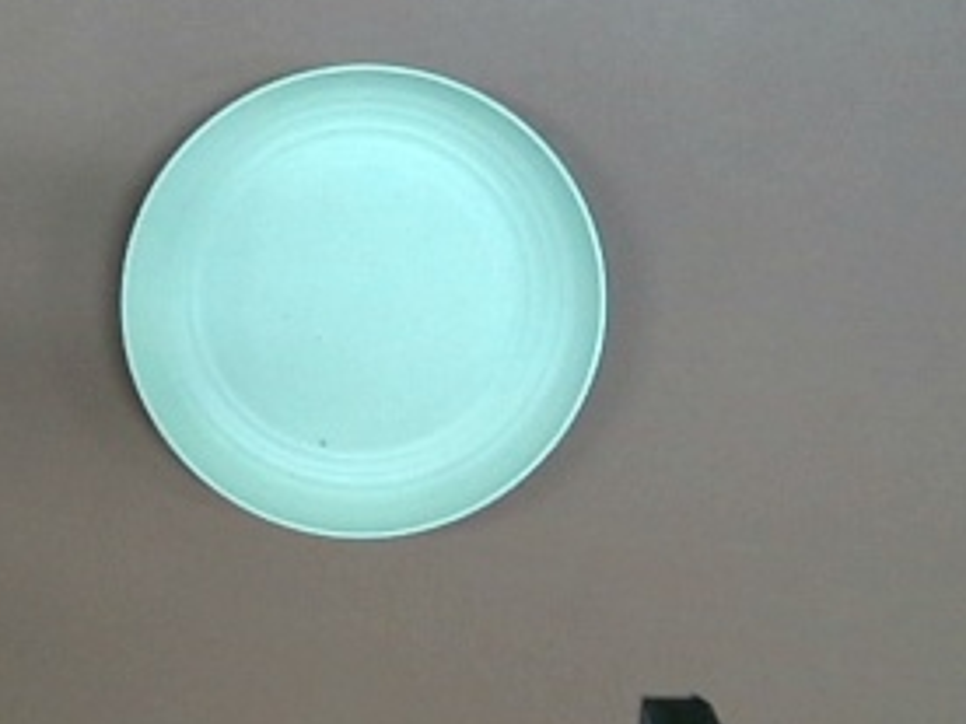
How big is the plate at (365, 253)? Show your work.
Real span ≈ 22.4 cm
Edges: (124, 300), (603, 300)
Span in the image = 603 − 124 = 479 px
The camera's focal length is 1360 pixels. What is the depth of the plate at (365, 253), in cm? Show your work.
Distance = focal length × real span ÷ span in the image = 1360 × 22.4 ÷ 479 = 63.6 cm
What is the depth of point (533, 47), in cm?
63.1
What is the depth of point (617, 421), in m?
0.663
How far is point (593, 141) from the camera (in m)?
0.639
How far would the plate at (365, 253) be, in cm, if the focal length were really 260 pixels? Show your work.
Distance = focal length × real span ÷ span in the image = 260 × 22.4 ÷ 479 = 12.2 cm
